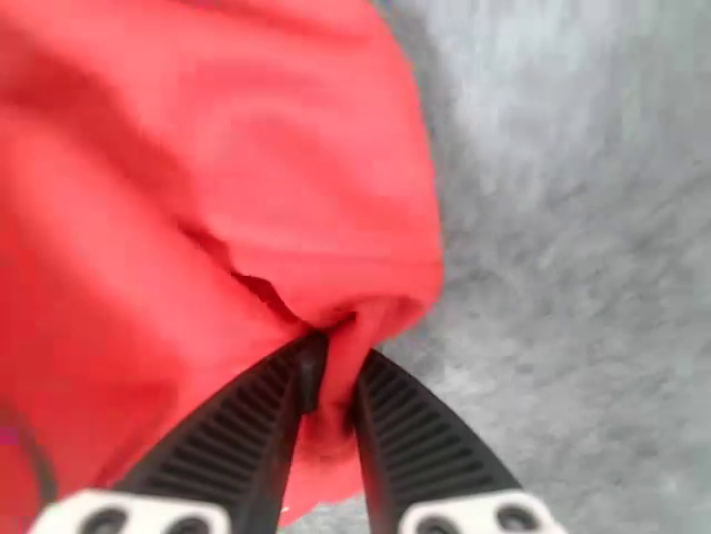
Compute the depth of pixel column 490, row 514 in camera coordinates. 7.3 cm or so.
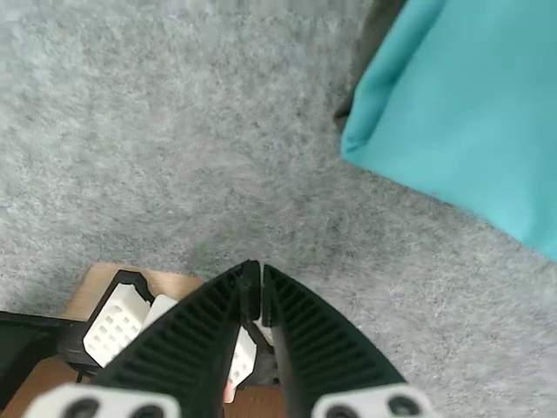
Compute the depth of the dark shirt located at column 374, row 44 in camera coordinates. 15.9 cm or so.
